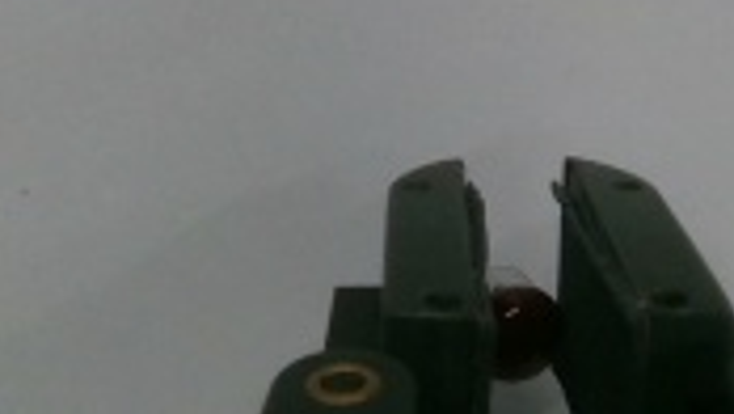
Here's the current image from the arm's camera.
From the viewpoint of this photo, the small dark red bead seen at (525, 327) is 4 in away.
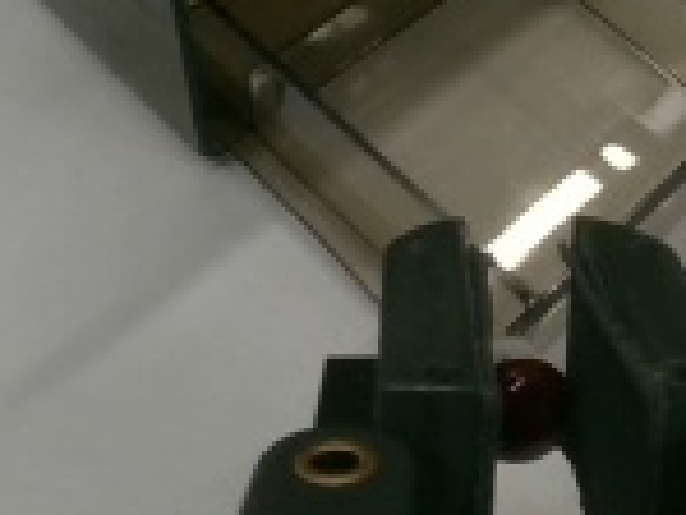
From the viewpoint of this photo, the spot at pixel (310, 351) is 7 in away.
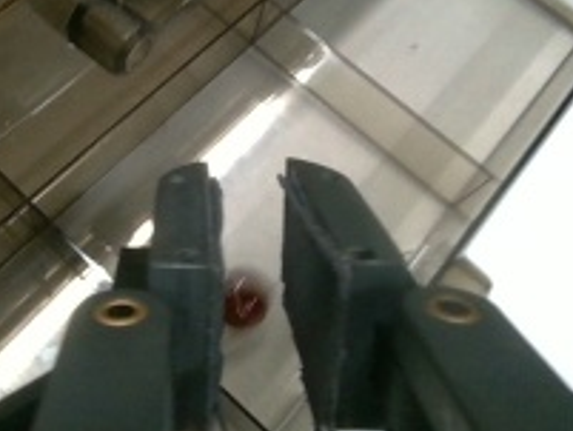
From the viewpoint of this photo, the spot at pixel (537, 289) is 6 in away.
